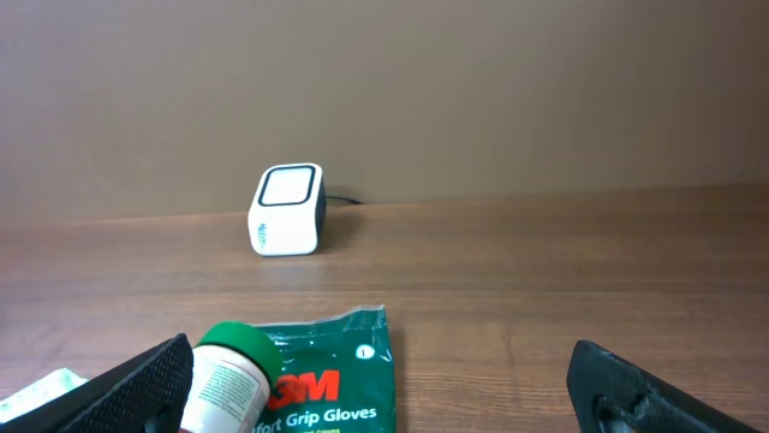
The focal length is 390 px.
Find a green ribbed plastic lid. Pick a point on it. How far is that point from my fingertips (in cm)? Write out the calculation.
Where the fingertips would meet: pixel (380, 358), depth ≈ 9.5 cm
Green ribbed plastic lid: pixel (236, 336), depth ≈ 28.1 cm
Ahead = object depth − fingertip depth = 28.1 − 9.5 = 18.6 cm
Right of the fingertips ≈ -10.5 cm
Down from the fingertips ≈ 5.3 cm
Total distance = √(ahead² + right² + down²) = √(18.6² + (-10.5)² + 5.3²) = 22.0 cm
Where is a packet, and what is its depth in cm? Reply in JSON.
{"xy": [332, 397], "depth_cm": 28.8}
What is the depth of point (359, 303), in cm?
41.2
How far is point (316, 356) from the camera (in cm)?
32.7
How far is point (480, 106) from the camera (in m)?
0.561
